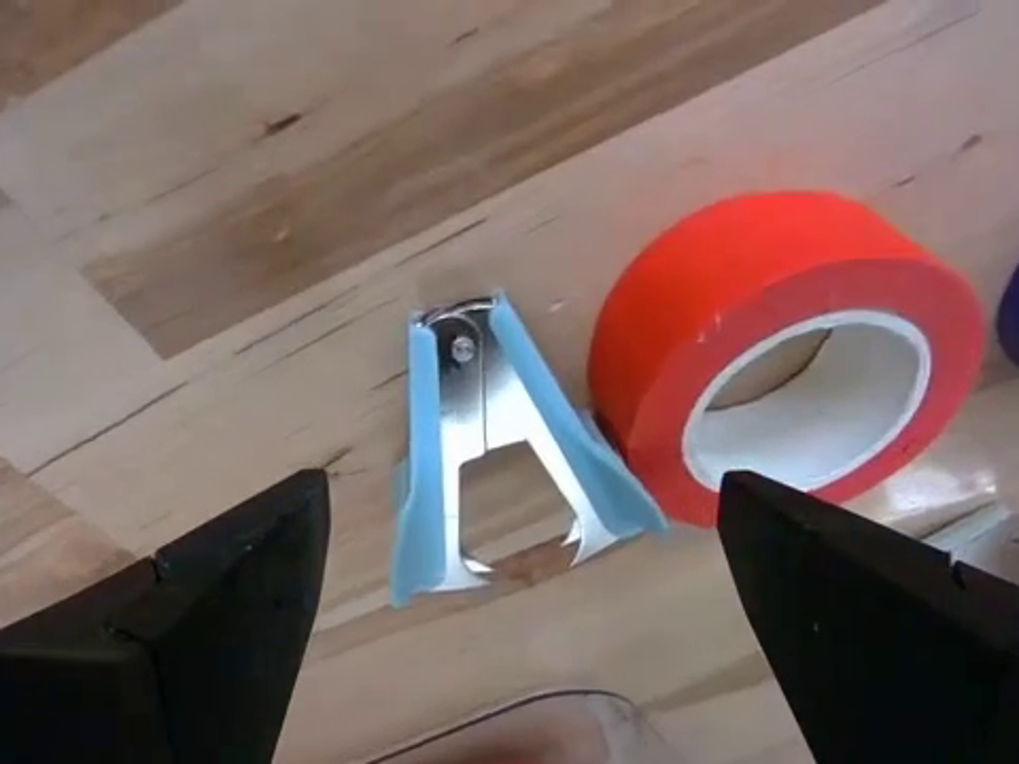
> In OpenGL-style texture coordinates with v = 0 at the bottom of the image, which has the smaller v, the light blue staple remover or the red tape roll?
The light blue staple remover.
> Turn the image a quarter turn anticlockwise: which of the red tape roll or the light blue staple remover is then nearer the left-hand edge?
The red tape roll.
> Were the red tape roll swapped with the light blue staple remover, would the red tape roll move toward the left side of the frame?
Yes.
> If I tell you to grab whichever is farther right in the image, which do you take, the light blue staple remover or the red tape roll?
The red tape roll.
